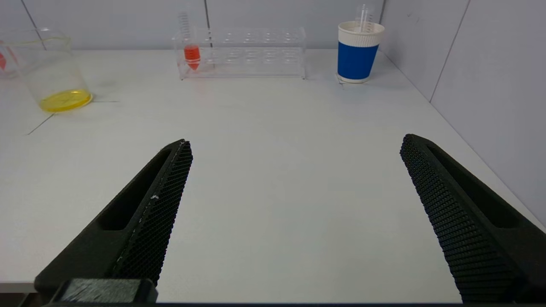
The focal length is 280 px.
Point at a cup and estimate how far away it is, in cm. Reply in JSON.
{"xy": [359, 43], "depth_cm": 45.3}
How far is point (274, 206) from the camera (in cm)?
28.1
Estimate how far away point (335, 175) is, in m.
0.316
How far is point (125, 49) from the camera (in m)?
0.670
